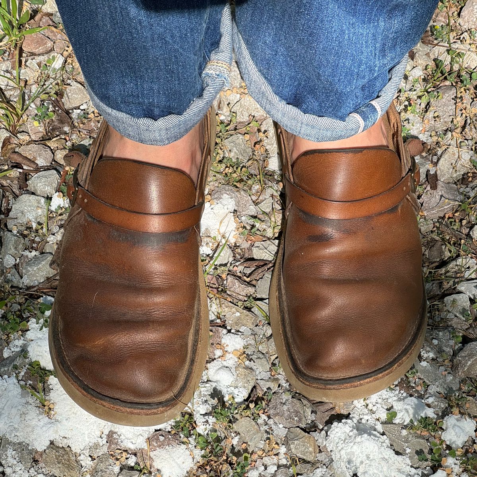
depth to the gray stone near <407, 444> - 52.5cm
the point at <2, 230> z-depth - 59.8cm
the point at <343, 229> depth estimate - 51.2cm
